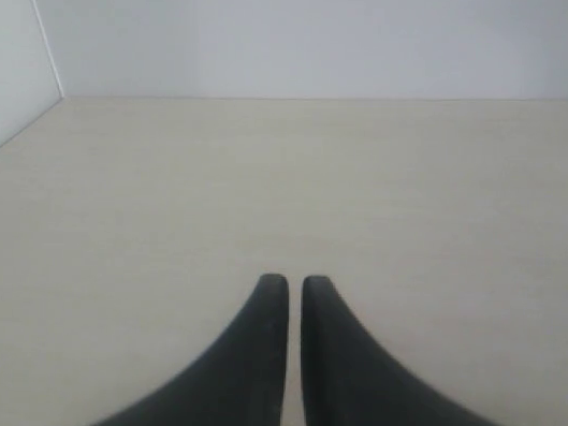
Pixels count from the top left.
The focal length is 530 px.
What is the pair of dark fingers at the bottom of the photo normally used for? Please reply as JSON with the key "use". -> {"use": "gripping and picking up objects"}
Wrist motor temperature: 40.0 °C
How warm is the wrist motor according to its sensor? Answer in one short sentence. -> The wrist motor is at 40.0 °C.
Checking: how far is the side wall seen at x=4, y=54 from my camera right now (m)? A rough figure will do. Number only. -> 0.64
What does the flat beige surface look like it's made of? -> Pale wood or laminate
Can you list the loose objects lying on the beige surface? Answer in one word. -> None
